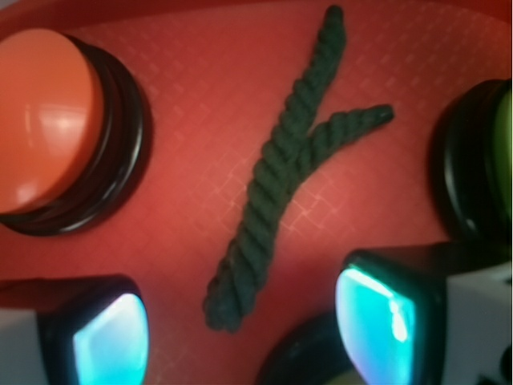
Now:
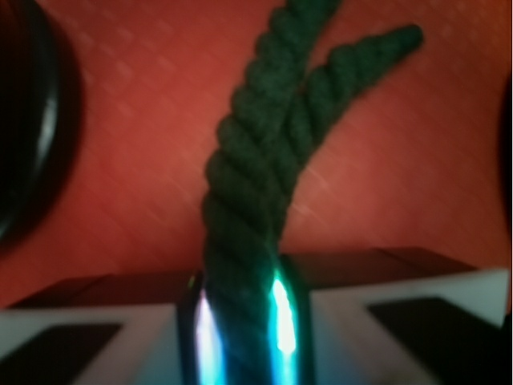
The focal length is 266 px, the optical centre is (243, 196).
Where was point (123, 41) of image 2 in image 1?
[178, 92]
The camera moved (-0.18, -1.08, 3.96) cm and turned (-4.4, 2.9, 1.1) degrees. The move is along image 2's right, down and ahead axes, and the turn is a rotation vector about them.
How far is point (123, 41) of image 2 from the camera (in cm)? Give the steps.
Same point in image 1: (178, 92)
Lens distortion: too large to triangulate
Depth ≈ 7.2 cm
